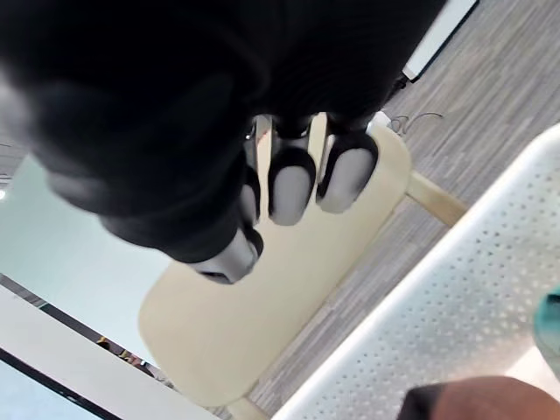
From where the camera sits, does the spot at pixel (495, 147) lie nearer than the spot at pixel (525, 343)?
Answer: No.
Checking: how far is the spot at pixel (528, 86) from my camera right now in centimeters? Round it.
Answer: 104cm from the camera.
How far apart are the spot at pixel (528, 86) and the spot at pixel (525, 343) in real space, point to point in centimeters? Round it.
Answer: I'd say 138cm.
From the camera's point of view, which is nearer: the spot at pixel (549, 371) or the spot at pixel (478, 118)?
Answer: That would be the spot at pixel (549, 371).
